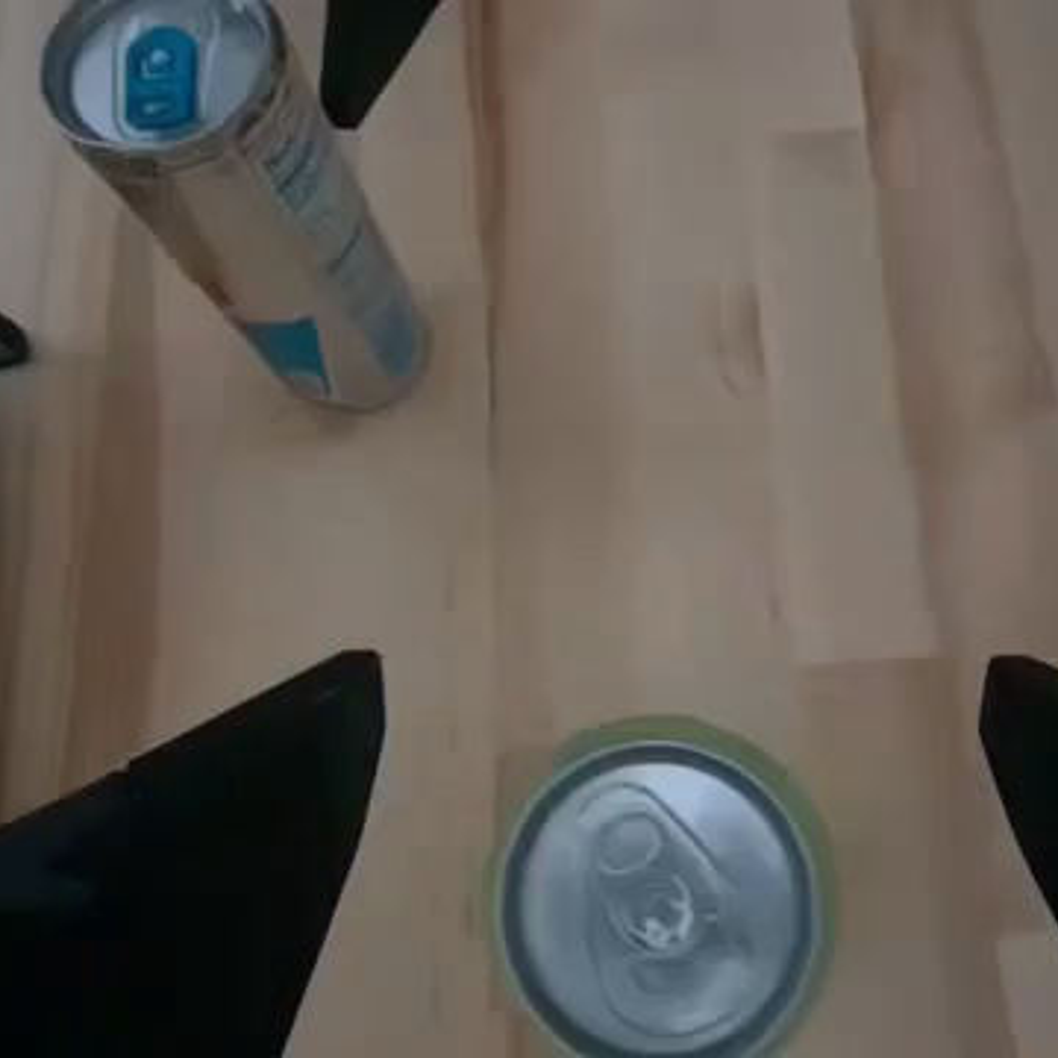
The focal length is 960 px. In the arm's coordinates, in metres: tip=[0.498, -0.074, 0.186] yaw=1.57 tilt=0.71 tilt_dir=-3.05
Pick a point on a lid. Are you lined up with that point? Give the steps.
Lid: at (662, 924)
Going straight down, the gripper lands at: (695, 768)
Gap right in the image ≈ -0.006 m
Gap up in the image ≈ -0.025 m
Image right, in the arm's axes = (cos(yaw), sin(yaw)) = (cos(1.57), sin(1.57)) = (0.001, 1.000)
Image up, in the arm's axes = (-sin(yaw), cos(yaw)) = (-1.000, 0.001)
Move = gap right × image right + gap up × image up = -0.006 × (0.001, 1.000) + (-0.025) × (-1.000, 0.001) = (0.025, -0.006) m
New position = tip + move = (0.498, -0.074) + (0.025, -0.006) = (0.523, -0.080) m
Length of the move = √(0.025² + (-0.006)²) = 0.026 m
Lined up (within 0.02 m)? 0.026 ≥ 0.02, so no
